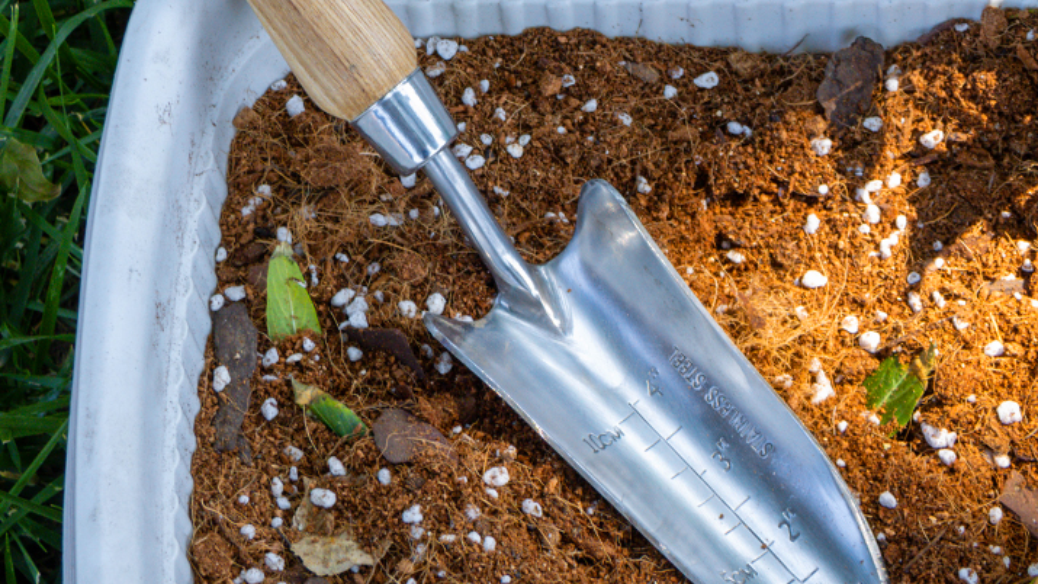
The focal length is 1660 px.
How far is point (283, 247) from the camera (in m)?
0.440
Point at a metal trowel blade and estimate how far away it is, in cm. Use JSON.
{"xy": [683, 433], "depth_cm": 43.2}
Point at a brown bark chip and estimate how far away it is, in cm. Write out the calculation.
Position in the image: (240, 375)
Edge pixels: (233, 451), (235, 302)
Span in pixels = √((235 − 233)² + (451 − 302)²) = 149 px
True span ≈ 3.9 cm
Depth = focal length × true span / span in pixels = 1660 × 3.9 / 149 = 43.4 cm
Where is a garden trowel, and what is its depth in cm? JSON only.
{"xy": [542, 318], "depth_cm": 43.7}
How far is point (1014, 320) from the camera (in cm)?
43.6
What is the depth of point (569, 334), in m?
0.439
